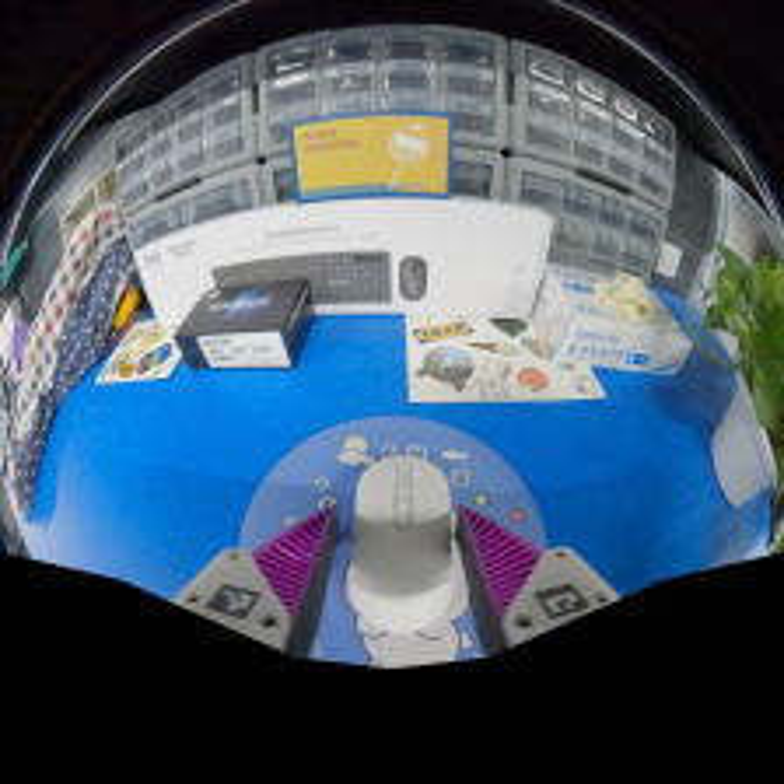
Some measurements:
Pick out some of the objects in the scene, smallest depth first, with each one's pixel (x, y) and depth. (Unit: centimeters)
yellow card: [400, 152], 21.3 cm
blue round mouse pad: [323, 470], 22.1 cm
black box: [267, 323], 26.9 cm
white keyboard box: [488, 260], 29.5 cm
sticker sheet: [453, 358], 30.3 cm
sticker sheet: [148, 351], 33.5 cm

